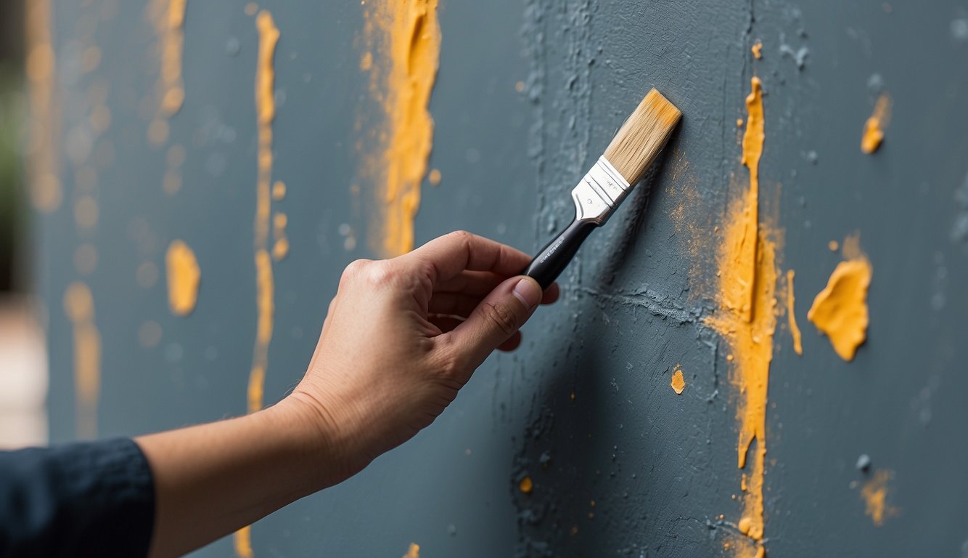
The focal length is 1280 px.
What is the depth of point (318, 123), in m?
0.87
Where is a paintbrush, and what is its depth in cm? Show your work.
Position in the image: (609, 182)
Opposite edges: (538, 281), (667, 101)
Span in pixels = √((667 − 538)² + (281 − 101)²) = 221 px
True span ≈ 11.8 cm
Depth = focal length × true span / span in pixels = 1280 × 11.8 / 221 = 68.3 cm
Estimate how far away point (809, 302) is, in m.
0.63
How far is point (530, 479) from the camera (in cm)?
76.3
